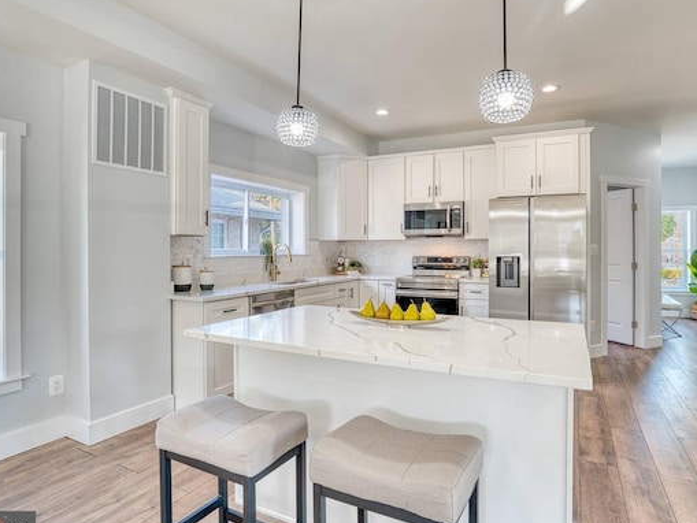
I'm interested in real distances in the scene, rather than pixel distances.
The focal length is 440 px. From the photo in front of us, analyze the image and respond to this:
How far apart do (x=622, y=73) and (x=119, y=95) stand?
372 centimetres

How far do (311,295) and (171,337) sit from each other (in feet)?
4.64

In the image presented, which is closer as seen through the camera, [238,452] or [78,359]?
[238,452]

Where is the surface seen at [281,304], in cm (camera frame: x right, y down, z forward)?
(-60, 39, 406)

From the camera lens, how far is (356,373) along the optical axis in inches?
73.6

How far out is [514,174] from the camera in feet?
14.5

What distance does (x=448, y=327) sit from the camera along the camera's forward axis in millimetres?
1932

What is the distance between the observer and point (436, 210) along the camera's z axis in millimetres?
4997

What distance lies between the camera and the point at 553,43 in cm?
290

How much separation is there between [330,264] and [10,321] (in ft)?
11.6

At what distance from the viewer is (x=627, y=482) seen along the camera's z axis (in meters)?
2.28

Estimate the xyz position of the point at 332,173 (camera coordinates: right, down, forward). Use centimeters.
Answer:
(-19, -108, 540)

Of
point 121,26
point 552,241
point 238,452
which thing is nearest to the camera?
point 238,452

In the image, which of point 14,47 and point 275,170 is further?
point 275,170

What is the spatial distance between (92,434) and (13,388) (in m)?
0.52

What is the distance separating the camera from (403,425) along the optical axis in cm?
176

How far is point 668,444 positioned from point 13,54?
4.64m

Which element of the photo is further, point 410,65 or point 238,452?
point 410,65

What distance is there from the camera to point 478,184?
4.79 metres

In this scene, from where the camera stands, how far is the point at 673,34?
274 centimetres

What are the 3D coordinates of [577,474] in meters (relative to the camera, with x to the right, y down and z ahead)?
(1.26, 1.17, 2.38)

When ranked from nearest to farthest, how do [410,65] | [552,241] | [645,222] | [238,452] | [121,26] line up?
1. [238,452]
2. [121,26]
3. [410,65]
4. [552,241]
5. [645,222]

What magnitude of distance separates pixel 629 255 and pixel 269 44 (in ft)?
15.6
